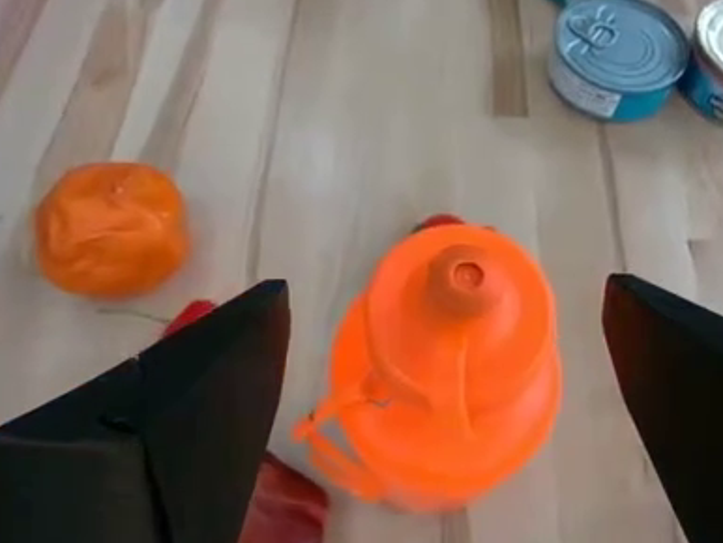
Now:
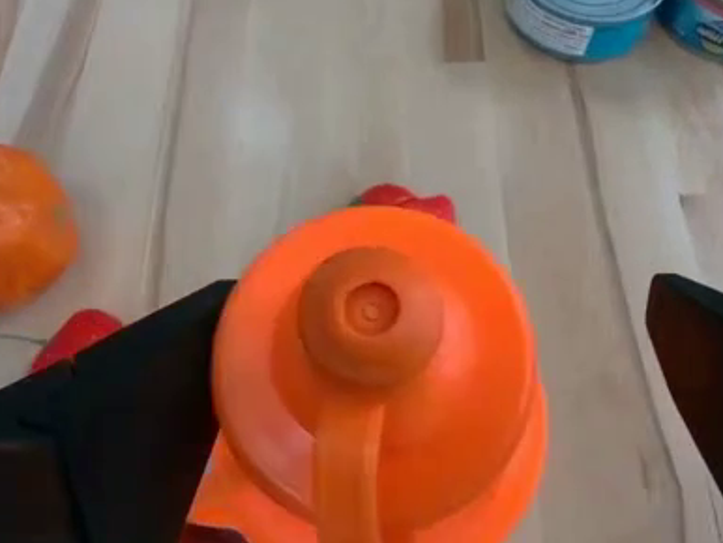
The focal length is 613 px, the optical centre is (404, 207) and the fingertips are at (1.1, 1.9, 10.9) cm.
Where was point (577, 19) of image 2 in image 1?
[608, 87]
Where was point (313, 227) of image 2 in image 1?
[423, 233]
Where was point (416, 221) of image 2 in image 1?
[488, 235]
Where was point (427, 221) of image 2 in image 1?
[494, 236]
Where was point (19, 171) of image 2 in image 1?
[158, 186]
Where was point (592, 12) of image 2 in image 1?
[621, 81]
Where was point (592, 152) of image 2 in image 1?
[616, 199]
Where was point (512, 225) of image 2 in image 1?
[545, 255]
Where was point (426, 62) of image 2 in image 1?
[477, 115]
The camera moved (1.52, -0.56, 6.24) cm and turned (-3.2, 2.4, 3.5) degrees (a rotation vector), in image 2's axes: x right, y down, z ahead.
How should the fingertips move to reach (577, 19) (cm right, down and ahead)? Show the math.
In image 1: (608, 87)
Lens distortion: small
Corrected for the turn = (608, 87) rotated by (3.2, -2.4, -3.5) degrees = (574, 41)
Disparity in y = 41 − 19 = 22 px
Pixels from centre = 41 − 207 = -166 px
Depth = (focal length × move down − pixels from centre × move ahead) / disparity = (613 × (-0.56) − (-166) × 6.24) / 22 = (-343.28 − (-1035.84)) / 22 = 692.56 / 22 = 31.5 cm
Right of the camera = (x − centre x) × depth / focal length = (577 − 404) × 31.5 / 613 = 8.9 cm
Down from the camera = (y − centre y) × depth / focal length = (19 − 207) × 31.5 / 613 = -9.7 cm
Offset = (right, down, depth) − fingertips = (8.9, -9.7, 31.5) − (1.1, 1.9, 10.9) = (7.8, -11.6, 20.6) cm
Between the fingers? no
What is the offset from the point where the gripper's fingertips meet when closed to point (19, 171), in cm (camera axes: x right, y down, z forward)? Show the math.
In image 1: (158, 186)
Lens distortion: small
Corrected for the turn = (158, 186) rotated by (3.2, -2.4, -3.5) degrees = (125, 167)
Disparity in x = 125 − 19 = 106 px
Pixels from centre = 125 − 404 = -279 px
Depth = (focal length × move right − pixels from centre × move ahead) / disparity = (613 × 1.52 − (-279) × 6.24) / 106 = (931.76 − (-1740.96)) / 106 = 2672.72 / 106 = 25.2 cm
Right of the camera ≈ -16.0 cm
Down from the camera ≈ -1.5 cm
Offset = (right, down, depth) − fingertips = (-16.0, -1.5, 25.2) − (1.1, 1.9, 10.9) = (-17.1, -3.4, 14.3) cm
Between the fingers? no
